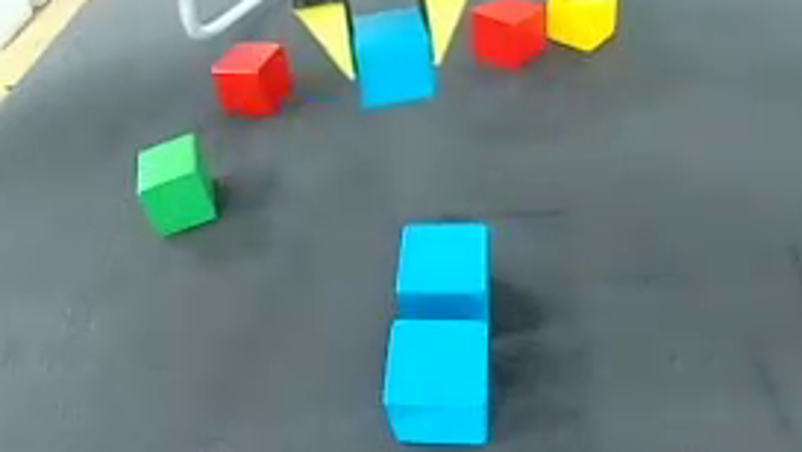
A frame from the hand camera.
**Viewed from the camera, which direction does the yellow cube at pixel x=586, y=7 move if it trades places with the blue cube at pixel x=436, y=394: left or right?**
Left.

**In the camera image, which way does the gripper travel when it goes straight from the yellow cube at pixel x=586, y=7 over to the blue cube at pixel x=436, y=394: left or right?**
Left.

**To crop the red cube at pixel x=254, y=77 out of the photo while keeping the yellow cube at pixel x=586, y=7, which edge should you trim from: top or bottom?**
Bottom.

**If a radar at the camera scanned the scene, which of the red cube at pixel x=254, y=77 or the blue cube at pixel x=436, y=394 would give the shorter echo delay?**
The blue cube.

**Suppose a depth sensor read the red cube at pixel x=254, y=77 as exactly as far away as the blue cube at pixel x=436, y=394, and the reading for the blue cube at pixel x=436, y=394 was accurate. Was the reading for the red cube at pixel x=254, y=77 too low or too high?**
Too low.

